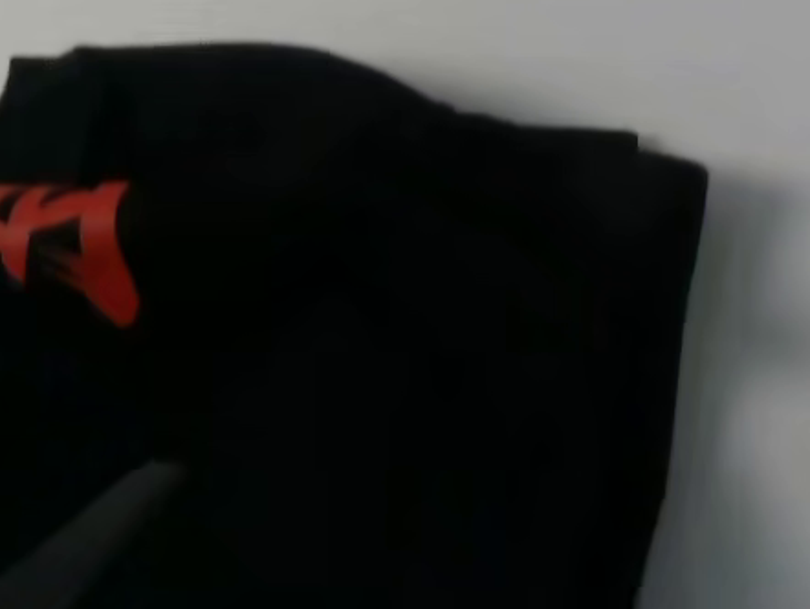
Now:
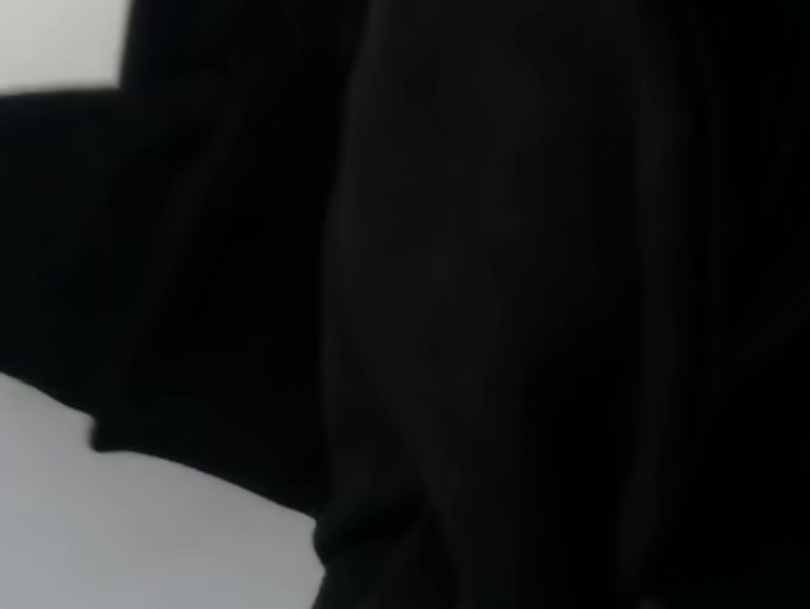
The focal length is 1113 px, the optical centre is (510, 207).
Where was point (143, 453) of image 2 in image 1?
out of view
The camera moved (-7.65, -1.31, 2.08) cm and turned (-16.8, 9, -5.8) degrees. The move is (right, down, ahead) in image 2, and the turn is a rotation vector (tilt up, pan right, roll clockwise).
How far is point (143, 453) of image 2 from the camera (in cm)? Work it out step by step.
Match in image 1: out of view, so can't triangulate
Depth ≈ 23.7 cm
